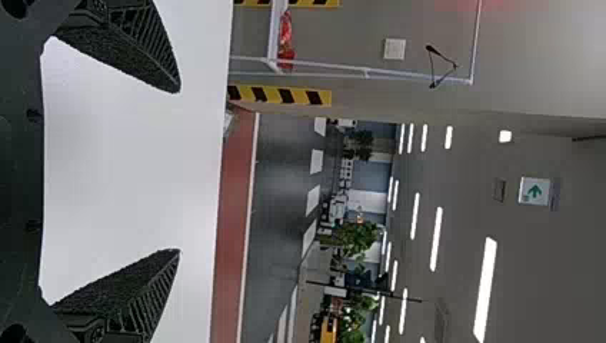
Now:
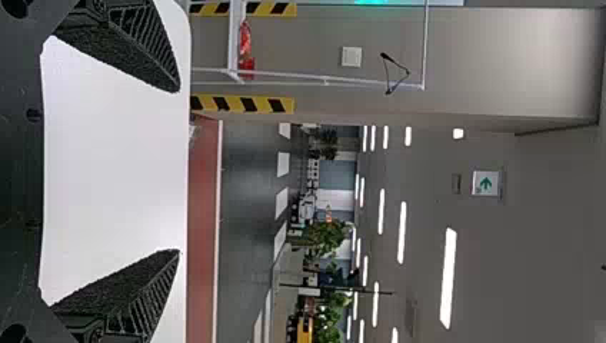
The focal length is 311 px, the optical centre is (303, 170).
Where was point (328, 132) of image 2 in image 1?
[363, 132]
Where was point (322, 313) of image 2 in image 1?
[347, 315]
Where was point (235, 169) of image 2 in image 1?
[268, 163]
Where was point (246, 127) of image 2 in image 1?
[282, 121]
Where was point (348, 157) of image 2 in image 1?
[382, 159]
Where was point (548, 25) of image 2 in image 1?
out of view
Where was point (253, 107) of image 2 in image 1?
[291, 99]
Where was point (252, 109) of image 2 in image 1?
[289, 100]
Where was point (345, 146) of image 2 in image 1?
[380, 147]
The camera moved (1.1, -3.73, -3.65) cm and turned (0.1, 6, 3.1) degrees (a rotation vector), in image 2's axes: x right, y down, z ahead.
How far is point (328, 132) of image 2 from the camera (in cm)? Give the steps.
Match in image 1: (363, 132)
Lens distortion: small
Without the rotation = (363, 132) rotated by (-0.1, -6, -3.1) degrees = (328, 131)
Disparity in y = 131 - 132 = -1 px, too small to triangulate
Depth by eye ≈ 1047.9 cm
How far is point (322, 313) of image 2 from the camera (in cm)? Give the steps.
Match in image 1: (347, 315)
Lens distortion: small
Without the rotation = (347, 315) rotated by (-0.1, -6, -3.1) degrees = (322, 312)
Disparity in y = 312 - 313 = -1 px, too small to triangulate
Depth by eye ≈ 998.3 cm
